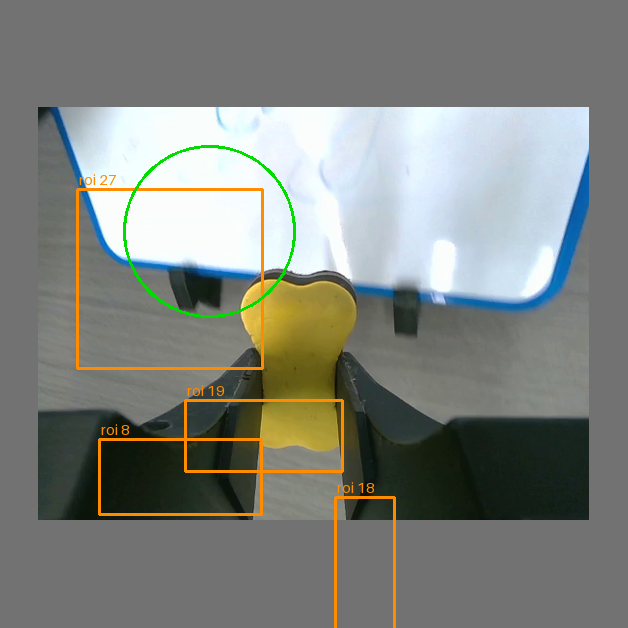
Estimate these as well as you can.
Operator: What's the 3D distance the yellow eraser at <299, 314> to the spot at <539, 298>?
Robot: That's roughly 13.3 centimeters.
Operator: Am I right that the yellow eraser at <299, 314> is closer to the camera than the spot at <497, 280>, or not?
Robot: yes
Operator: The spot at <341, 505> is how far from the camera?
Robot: Close to 26.6 centimeters.
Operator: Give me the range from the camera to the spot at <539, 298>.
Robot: The spot at <539, 298> sits about 18.9 centimeters away.
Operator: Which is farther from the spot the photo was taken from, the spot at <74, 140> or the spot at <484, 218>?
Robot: The spot at <74, 140> is further.
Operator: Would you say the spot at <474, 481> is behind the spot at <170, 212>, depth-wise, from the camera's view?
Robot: no
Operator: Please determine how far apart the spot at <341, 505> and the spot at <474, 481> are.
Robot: It's about 25.7 centimeters.
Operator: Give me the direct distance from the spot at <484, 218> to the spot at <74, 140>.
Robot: Just about 25.1 centimeters.
